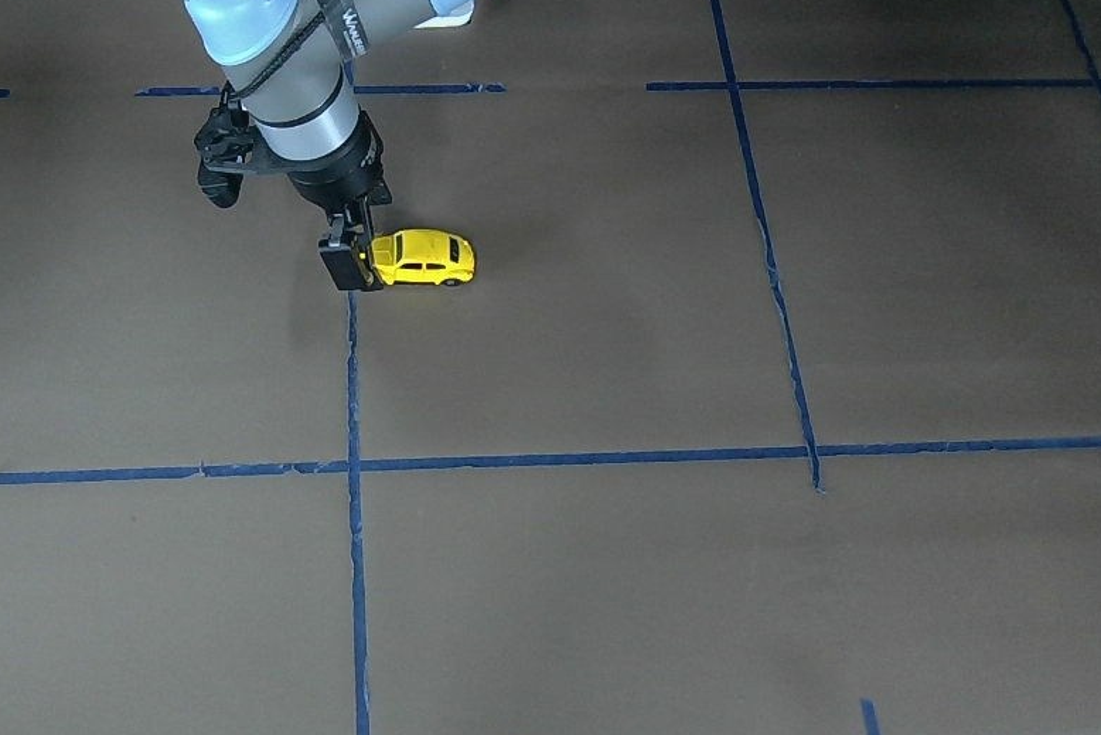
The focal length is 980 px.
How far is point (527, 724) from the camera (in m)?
0.75
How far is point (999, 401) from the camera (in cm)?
88.4
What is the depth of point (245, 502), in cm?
81.6
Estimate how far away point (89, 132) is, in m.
0.96
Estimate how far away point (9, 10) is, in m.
1.02
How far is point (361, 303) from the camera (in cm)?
89.3
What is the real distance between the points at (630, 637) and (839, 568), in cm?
18.9
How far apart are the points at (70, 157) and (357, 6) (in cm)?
44.5
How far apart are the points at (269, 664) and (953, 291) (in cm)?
71.2
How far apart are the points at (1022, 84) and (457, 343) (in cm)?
68.0
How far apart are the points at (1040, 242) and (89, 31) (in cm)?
98.0
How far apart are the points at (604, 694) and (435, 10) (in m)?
0.53
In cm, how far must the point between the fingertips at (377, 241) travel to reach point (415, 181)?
9.6
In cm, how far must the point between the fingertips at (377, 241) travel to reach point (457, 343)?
11.9
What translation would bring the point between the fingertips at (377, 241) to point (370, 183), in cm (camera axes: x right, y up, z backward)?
0.0, 3.3, 11.5
